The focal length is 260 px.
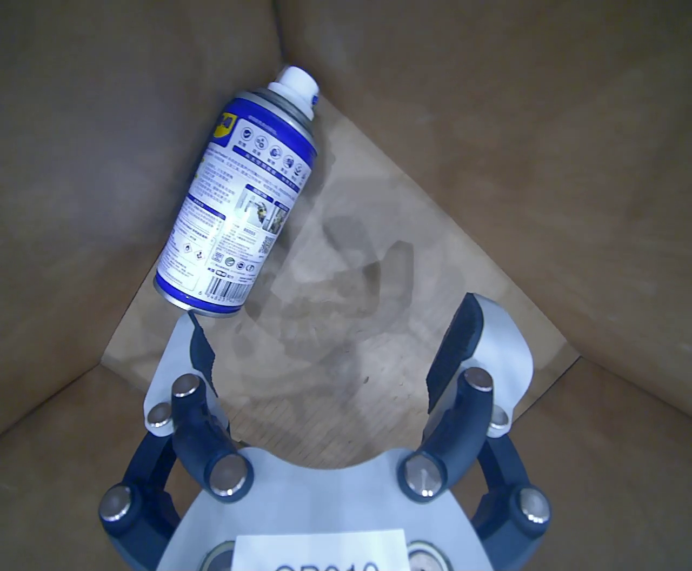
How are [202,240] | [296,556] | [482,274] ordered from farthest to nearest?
[482,274]
[202,240]
[296,556]

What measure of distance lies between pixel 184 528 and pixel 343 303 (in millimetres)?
126

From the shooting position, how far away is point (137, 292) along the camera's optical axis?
0.178 metres

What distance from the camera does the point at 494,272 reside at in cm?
17.7

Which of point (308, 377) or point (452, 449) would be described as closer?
point (452, 449)

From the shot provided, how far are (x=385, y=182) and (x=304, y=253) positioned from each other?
6.7 cm

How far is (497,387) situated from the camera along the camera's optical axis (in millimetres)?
72

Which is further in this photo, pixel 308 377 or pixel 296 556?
pixel 308 377

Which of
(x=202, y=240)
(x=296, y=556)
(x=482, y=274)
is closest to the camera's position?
(x=296, y=556)

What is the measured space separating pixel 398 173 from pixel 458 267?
0.074 metres

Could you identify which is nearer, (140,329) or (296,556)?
(296,556)

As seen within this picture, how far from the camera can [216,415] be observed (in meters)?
0.078

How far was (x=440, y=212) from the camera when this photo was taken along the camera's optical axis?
16.5 cm

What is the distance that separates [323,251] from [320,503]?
129mm

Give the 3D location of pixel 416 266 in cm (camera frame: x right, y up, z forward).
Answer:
(5.0, 1.1, 17.2)

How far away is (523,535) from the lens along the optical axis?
2.19 inches

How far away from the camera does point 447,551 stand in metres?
0.050

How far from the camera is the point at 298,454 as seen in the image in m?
0.200

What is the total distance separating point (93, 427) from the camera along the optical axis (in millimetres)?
168

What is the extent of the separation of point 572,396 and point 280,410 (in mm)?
228

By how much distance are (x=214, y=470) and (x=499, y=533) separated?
0.067m

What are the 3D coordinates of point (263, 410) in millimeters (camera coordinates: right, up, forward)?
(-57, -94, 193)

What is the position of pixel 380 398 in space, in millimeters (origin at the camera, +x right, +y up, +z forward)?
(29, -84, 190)
